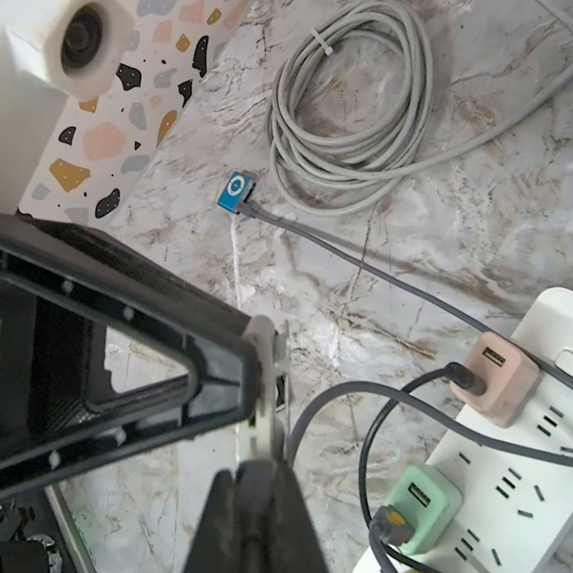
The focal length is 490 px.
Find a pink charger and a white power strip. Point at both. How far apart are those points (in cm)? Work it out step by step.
Pink charger: at (506, 372), depth ≈ 27.0 cm
White power strip: at (525, 497), depth ≈ 28.2 cm
Difference in the image plane ≈ 7.2 cm
Depth difference = 28.2 − 27.0 = 1.2 cm
Distance = √(difference in the image plane² + depth difference²) = √(7.2² + 1.2²) = 7.3 cm
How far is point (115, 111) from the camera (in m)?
0.686
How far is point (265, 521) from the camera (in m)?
0.079
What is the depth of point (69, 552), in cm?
47.8
